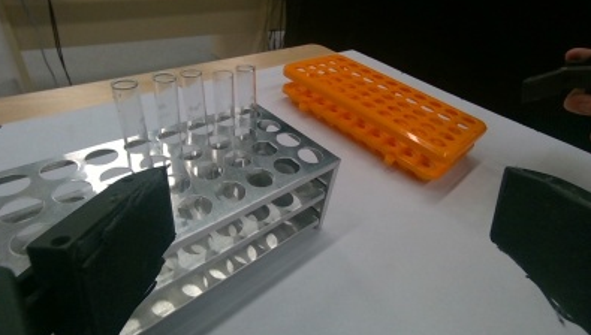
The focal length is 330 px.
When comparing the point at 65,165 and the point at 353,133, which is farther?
the point at 353,133

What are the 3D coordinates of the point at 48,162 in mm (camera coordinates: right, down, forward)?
(-146, -3, 191)

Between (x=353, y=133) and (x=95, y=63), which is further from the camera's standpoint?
(x=95, y=63)

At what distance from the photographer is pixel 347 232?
28.4 centimetres

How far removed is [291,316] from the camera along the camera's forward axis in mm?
217

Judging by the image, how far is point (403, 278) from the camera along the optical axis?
0.254 metres

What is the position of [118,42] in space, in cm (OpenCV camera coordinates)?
(-77.4, -54.9, 143.0)

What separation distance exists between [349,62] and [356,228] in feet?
0.942

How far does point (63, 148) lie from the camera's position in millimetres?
314

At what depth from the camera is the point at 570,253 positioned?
0.070 metres

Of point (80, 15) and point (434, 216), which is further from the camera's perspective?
point (80, 15)

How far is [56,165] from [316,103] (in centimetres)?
29.7

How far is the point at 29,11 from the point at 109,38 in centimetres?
27.1

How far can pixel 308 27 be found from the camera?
1.473m

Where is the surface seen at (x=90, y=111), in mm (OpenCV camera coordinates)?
(-233, -64, 370)

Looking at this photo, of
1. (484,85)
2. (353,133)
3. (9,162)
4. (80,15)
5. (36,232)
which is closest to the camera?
(36,232)

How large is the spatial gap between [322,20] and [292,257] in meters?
1.396

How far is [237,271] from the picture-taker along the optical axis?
0.726 ft

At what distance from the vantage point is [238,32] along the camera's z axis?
177.9 cm

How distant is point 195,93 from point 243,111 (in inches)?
1.97

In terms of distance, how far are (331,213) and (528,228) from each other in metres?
0.223

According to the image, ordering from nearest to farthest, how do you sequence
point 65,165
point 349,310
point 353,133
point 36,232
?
point 36,232 < point 65,165 < point 349,310 < point 353,133

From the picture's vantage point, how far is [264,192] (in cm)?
20.1
